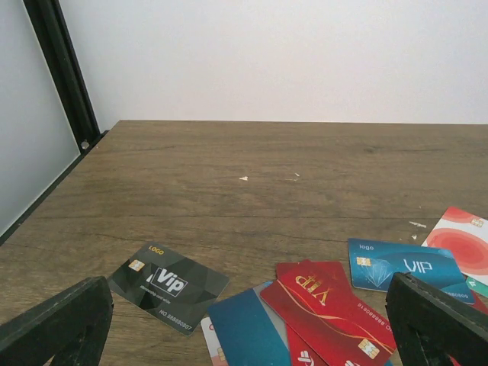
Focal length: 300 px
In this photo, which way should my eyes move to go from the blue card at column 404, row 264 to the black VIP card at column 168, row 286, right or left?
Left.
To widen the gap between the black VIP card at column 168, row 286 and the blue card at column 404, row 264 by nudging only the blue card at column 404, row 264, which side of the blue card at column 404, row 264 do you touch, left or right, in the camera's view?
Left.
